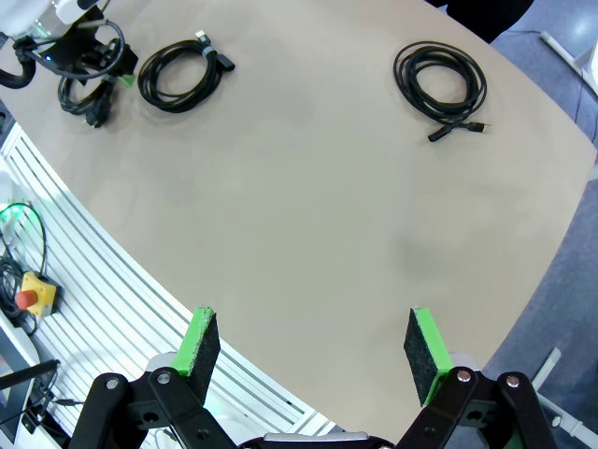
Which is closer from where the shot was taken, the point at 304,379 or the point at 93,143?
the point at 304,379

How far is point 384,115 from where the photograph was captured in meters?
0.430

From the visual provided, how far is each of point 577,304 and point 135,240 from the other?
1745 mm

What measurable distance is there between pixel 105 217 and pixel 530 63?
1.850 meters

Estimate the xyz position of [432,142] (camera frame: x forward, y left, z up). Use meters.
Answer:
(0.424, -0.177, 0.119)

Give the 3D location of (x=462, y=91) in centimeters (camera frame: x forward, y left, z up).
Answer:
(42.5, -23.4, 20.2)

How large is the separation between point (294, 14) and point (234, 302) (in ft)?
1.420

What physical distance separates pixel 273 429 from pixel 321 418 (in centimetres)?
9.4

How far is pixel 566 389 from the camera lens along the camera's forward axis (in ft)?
3.827

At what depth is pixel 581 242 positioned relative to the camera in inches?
47.55

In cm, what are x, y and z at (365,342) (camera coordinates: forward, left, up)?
(41.4, -8.4, -14.3)

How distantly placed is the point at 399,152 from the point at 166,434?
2.081 feet

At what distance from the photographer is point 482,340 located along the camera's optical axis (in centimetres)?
40.3

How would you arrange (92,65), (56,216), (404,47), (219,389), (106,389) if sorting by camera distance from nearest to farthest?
1. (106,389)
2. (92,65)
3. (404,47)
4. (219,389)
5. (56,216)

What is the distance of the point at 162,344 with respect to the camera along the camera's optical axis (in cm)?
57.9

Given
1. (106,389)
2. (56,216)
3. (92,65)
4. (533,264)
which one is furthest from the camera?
(56,216)

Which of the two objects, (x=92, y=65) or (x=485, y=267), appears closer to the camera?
(x=92, y=65)

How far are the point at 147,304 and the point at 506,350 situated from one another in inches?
54.69

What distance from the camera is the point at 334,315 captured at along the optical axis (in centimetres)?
41.9

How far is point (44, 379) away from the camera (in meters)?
0.571

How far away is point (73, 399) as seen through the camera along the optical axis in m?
0.593

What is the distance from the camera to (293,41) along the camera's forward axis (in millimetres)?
447

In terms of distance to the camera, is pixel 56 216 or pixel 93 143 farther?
pixel 56 216
